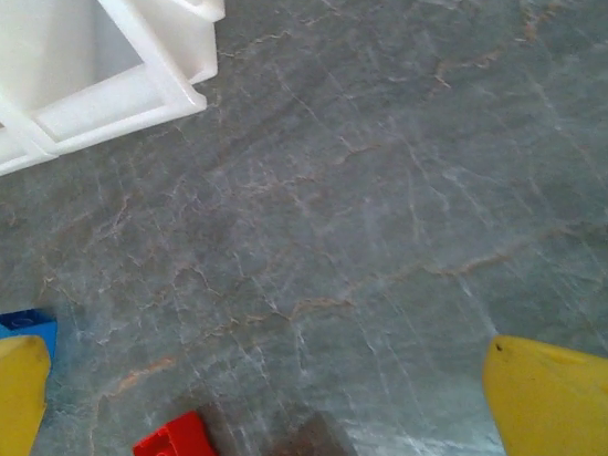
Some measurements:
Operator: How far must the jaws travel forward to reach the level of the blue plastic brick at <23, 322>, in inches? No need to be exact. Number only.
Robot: 6
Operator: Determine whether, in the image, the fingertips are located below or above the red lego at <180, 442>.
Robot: above
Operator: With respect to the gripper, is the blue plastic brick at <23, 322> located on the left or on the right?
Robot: left
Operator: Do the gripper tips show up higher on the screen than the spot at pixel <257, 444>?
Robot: yes
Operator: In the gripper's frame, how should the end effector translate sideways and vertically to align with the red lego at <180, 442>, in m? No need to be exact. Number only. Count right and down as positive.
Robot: [-0.04, 0.12]
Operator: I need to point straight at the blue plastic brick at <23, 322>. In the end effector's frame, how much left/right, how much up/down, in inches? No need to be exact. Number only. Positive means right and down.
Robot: [-7, 5]
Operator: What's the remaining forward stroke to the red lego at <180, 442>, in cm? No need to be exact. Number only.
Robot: 6
